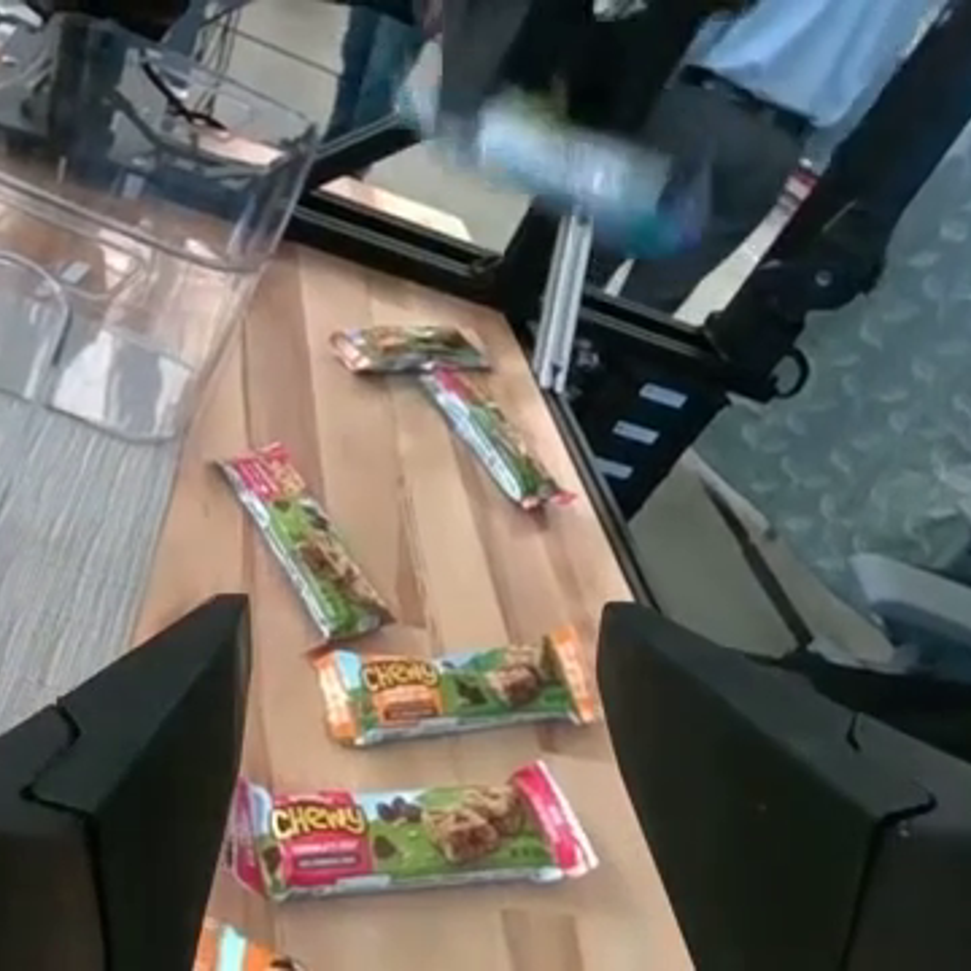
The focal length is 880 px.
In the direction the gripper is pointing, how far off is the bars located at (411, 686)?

20.7 centimeters or so.

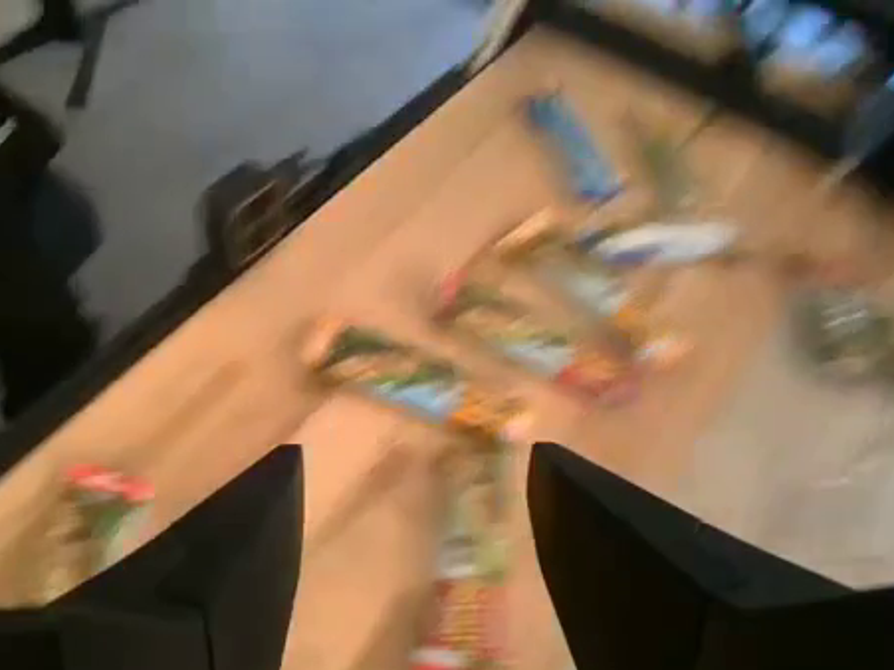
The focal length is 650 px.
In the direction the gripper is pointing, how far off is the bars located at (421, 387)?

23.0 centimeters or so.

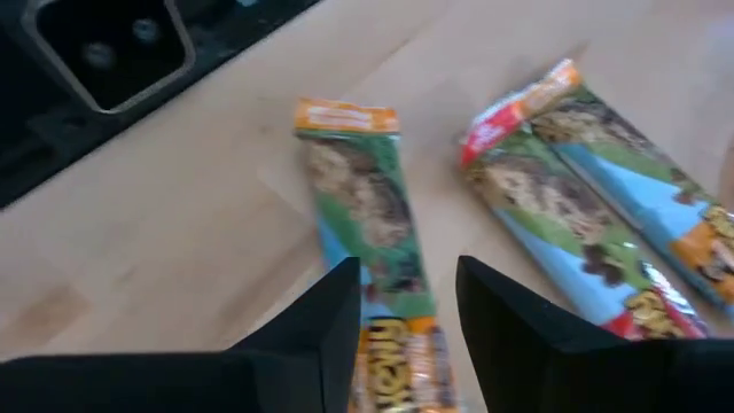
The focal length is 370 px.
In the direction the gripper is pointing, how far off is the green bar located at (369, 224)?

2.3 centimeters or so.

